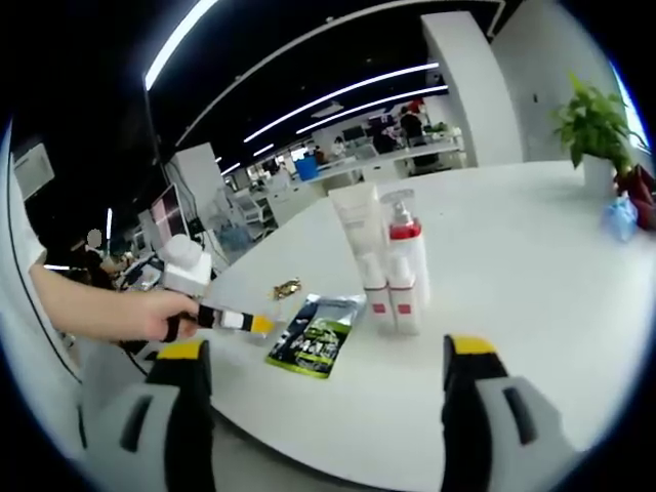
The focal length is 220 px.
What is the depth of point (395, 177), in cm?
229.1
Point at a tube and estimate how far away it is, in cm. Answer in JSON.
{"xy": [359, 242], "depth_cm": 26.9}
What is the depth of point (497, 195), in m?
0.499
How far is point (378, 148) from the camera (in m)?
3.578
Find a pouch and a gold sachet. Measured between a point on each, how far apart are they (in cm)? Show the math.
Pouch: at (318, 338), depth ≈ 29.7 cm
Gold sachet: at (285, 290), depth ≈ 46.6 cm
Gap in the image plane ≈ 8.7 cm
Depth gap = 46.6 − 29.7 = 16.9 cm
Total distance = √(gap in the image plane² + depth gap²) = √(8.7² + 16.9²) = 19.0 cm
